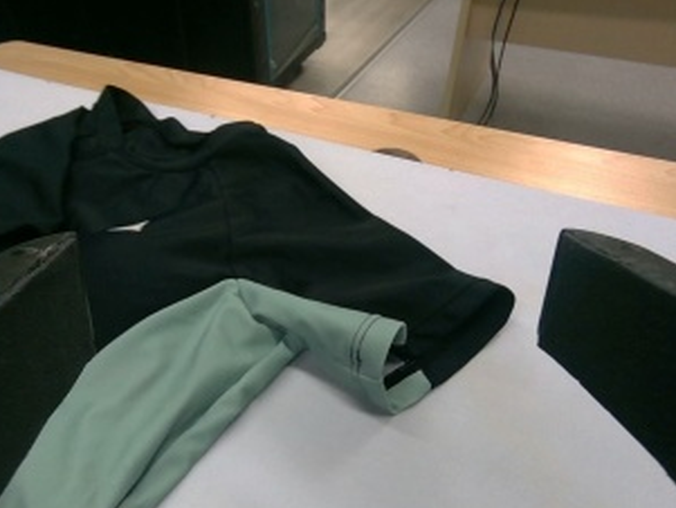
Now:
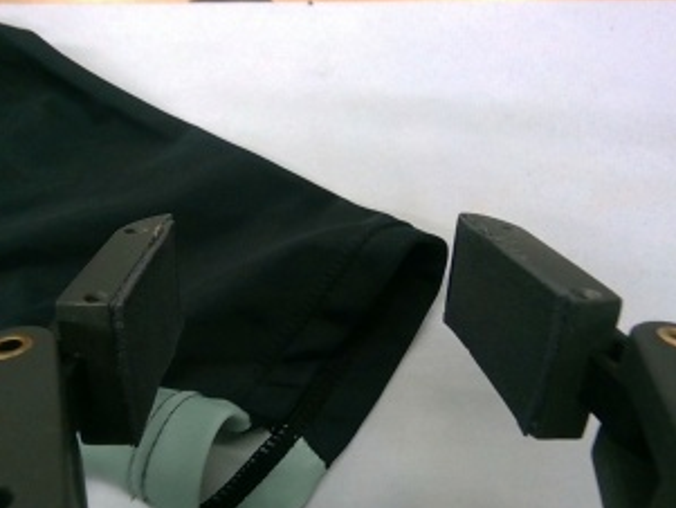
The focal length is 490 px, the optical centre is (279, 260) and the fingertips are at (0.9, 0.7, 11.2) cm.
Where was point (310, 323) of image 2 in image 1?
[435, 317]
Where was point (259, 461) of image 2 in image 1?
[397, 374]
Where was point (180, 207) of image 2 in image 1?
[367, 252]
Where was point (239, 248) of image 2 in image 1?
[398, 277]
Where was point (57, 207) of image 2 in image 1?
[297, 235]
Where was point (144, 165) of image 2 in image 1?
[346, 228]
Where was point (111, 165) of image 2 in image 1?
[326, 223]
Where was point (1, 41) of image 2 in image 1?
[279, 147]
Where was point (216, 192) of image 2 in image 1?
[388, 249]
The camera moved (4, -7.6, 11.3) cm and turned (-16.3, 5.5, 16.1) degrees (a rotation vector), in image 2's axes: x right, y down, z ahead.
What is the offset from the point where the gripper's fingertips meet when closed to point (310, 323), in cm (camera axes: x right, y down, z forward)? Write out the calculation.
In image 1: (435, 317)
Lens distortion: small
Without the rotation = (435, 317) rotated by (16.3, -5.5, -16.1) degrees = (377, 140)
Disparity in y = 140 - 323 = -183 px
Pixels from centre = 140 - 260 = -120 px
Depth = (focal length * move down - pixels from centre * move ahead) / disparity = (490 * (-7.6) - (-120) * 11.3) / (-183) = (-3724 - (-1356)) / (-183) = -2368 / (-183) = 12.9 cm
Right of the camera = (x - centre x) * depth / focal length = (310 - 279) * 12.9 / 490 = 0.8 cm
Down from the camera = (y - centre y) * depth / focal length = (323 - 260) * 12.9 / 490 = 1.7 cm
From the fingertips = (right, down, depth) - fingertips = (0.8, 1.7, 12.9) - (0.9, 0.7, 11.2) = (-0.1, 1.0, 1.7) cm
Between the fingers? maybe
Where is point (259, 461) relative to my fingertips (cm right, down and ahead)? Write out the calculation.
In image 1: (397, 374)
Lens distortion: small
Without the rotation = (397, 374) rotated by (16.3, -5.5, -16.1) degrees = (354, 204)
Disparity in y = 204 - 461 = -257 px
Pixels from centre = 204 - 260 = -56 px
Depth = (focal length * move down - pixels from centre * move ahead) / disparity = (490 * (-7.6) - (-56) * 11.3) / (-257) = (-3724 - (-632.8)) / (-257) = -3091.2 / (-257) = 12.0 cm
Right of the camera = (x - centre x) * depth / focal length = (259 - 279) * 12.0 / 490 = -0.5 cm
Down from the camera = (y - centre y) * depth / focal length = (461 - 260) * 12.0 / 490 = 4.9 cm
From the fingertips = (right, down, depth) - fingertips = (-0.5, 4.9, 12.0) - (0.9, 0.7, 11.2) = (-1.4, 4.2, 0.8) cm
Between the fingers? no
